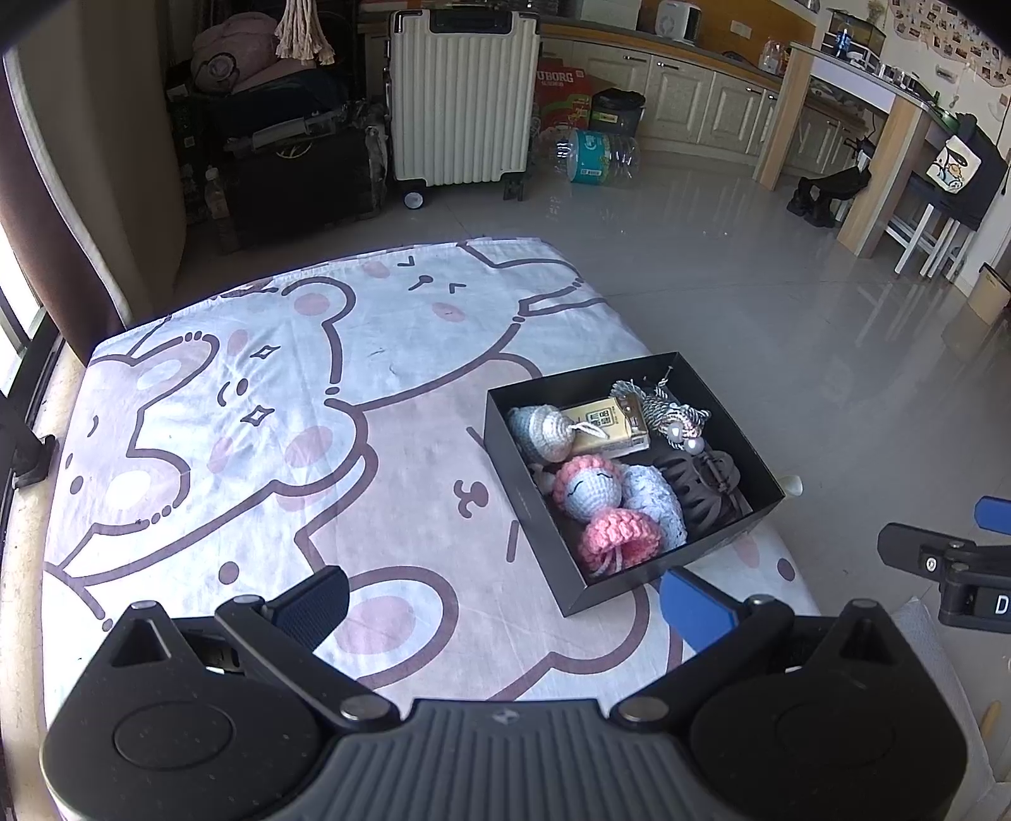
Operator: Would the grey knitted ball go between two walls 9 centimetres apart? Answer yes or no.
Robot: yes
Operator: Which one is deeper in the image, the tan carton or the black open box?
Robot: tan carton
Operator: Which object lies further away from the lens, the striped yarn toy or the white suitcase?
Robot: white suitcase
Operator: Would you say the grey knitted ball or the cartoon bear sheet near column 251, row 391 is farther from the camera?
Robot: cartoon bear sheet
